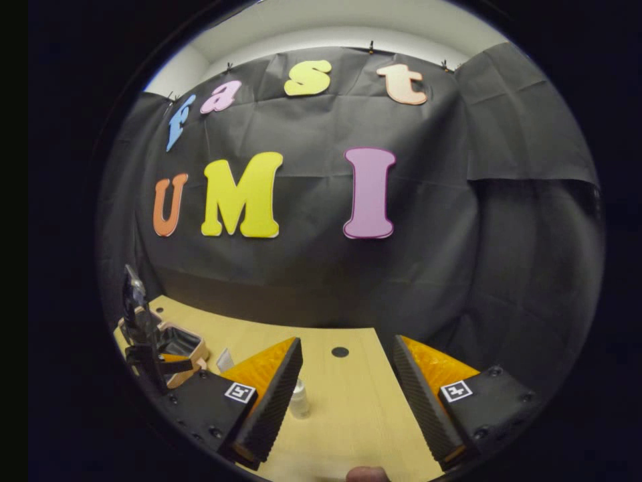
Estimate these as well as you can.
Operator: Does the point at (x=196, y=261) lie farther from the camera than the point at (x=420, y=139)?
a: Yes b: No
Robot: a: Yes
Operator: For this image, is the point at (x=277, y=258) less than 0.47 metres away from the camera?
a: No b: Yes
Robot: a: No
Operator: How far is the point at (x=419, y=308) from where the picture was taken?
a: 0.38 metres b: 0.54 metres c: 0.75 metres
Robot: c: 0.75 metres
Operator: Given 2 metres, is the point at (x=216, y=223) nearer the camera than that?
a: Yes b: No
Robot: a: Yes
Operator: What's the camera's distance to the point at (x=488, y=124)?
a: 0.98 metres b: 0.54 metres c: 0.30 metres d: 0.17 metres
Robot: b: 0.54 metres
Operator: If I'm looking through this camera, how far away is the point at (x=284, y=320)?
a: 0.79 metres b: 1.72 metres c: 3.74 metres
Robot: a: 0.79 metres
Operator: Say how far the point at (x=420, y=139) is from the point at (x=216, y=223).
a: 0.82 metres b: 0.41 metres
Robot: a: 0.82 metres
